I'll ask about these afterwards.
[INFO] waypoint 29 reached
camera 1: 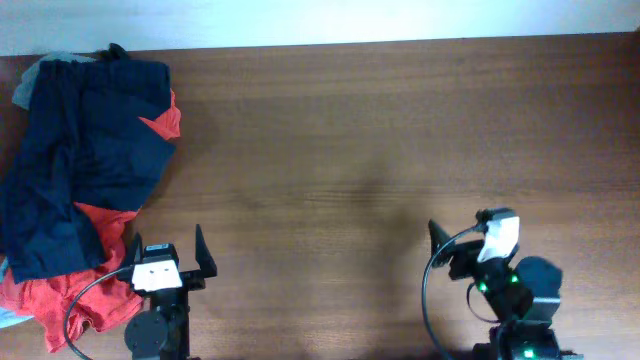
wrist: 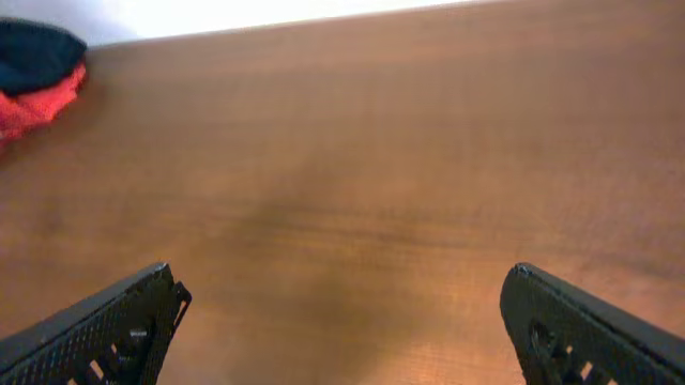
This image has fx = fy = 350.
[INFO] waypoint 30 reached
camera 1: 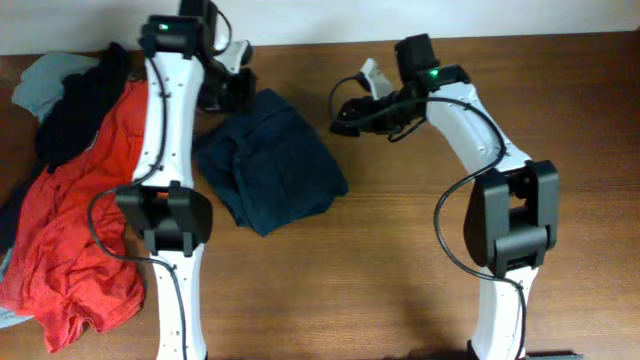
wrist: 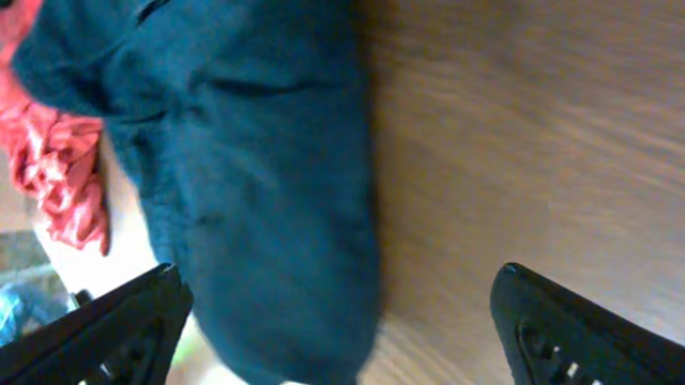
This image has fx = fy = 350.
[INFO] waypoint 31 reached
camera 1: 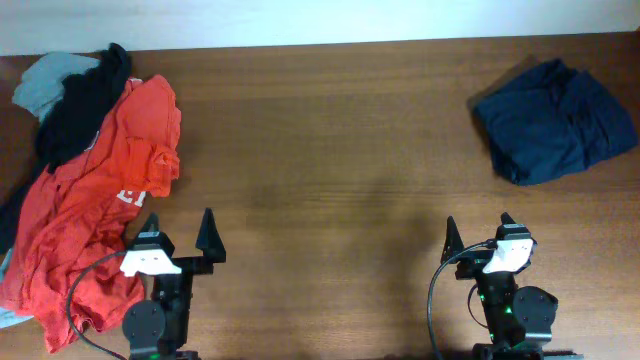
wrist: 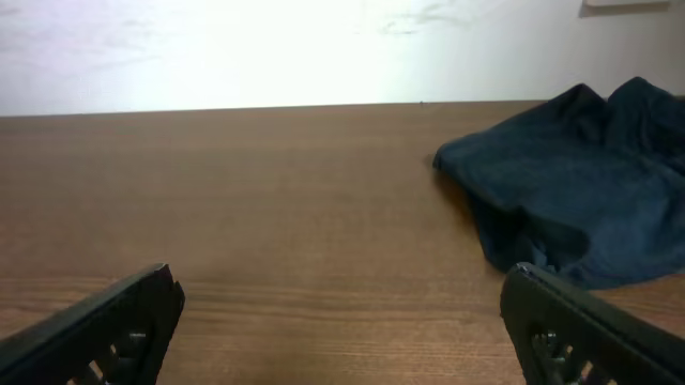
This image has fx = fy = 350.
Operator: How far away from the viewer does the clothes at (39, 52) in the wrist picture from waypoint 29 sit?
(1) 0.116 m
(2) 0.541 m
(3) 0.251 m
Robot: (2)
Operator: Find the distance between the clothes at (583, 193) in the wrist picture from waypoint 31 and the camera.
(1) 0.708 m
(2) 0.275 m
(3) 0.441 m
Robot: (2)
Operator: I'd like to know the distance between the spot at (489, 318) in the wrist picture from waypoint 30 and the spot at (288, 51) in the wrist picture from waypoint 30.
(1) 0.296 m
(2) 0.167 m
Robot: (2)
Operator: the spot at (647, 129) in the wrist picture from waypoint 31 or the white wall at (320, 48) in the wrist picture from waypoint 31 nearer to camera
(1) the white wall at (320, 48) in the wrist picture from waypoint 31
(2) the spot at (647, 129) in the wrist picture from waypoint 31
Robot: (2)
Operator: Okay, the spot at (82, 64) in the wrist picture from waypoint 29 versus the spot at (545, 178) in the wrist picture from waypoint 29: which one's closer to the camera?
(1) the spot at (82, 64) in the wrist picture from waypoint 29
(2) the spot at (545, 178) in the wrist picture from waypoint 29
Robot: (2)
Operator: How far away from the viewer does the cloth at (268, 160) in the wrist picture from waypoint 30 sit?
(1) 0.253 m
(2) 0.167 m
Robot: (2)
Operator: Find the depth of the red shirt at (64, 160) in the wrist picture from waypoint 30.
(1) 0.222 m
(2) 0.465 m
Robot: (2)
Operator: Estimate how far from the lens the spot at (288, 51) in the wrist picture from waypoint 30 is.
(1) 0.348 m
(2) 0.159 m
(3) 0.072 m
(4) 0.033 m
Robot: (2)
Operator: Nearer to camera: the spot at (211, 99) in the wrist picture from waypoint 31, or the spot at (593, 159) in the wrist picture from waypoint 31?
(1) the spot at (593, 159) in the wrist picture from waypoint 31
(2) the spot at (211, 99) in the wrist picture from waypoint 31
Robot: (1)
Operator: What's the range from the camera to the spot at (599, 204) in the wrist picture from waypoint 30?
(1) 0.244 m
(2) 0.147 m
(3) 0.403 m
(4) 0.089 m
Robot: (2)
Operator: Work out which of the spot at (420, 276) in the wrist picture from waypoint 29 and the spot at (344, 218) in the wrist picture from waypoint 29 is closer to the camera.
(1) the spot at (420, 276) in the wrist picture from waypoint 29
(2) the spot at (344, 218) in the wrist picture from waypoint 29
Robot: (1)
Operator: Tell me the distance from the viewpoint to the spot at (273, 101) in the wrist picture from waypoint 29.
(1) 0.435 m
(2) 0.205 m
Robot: (1)
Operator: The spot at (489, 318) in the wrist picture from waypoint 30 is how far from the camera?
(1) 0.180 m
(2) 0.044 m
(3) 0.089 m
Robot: (1)
